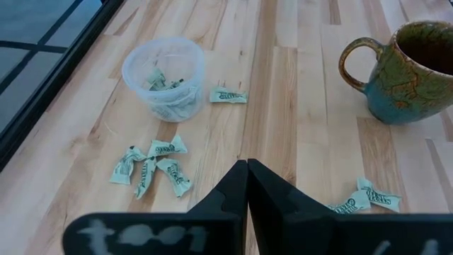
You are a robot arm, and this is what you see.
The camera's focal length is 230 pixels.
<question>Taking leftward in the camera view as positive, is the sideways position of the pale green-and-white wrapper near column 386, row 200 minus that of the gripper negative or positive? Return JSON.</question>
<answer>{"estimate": "negative"}</answer>
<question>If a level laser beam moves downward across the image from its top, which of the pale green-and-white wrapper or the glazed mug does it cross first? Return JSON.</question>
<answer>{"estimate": "the glazed mug"}</answer>
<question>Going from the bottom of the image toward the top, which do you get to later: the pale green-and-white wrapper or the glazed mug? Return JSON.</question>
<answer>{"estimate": "the glazed mug"}</answer>
